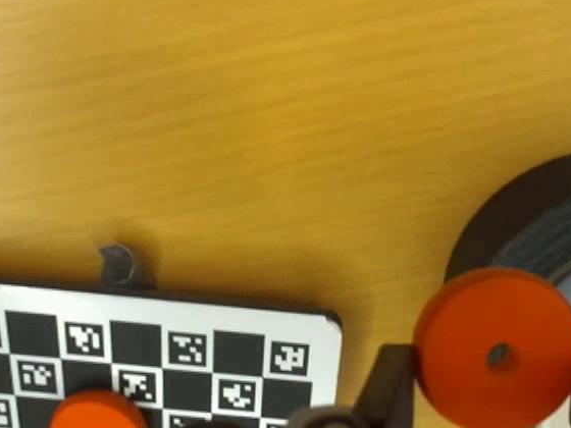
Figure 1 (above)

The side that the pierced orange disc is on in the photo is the right.
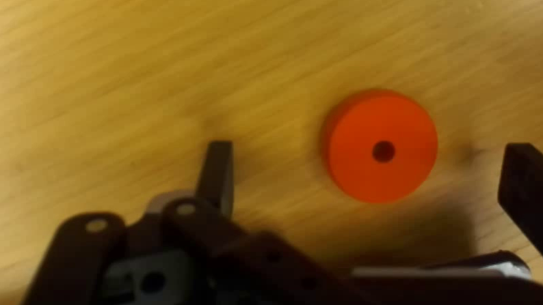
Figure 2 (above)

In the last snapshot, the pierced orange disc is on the right.
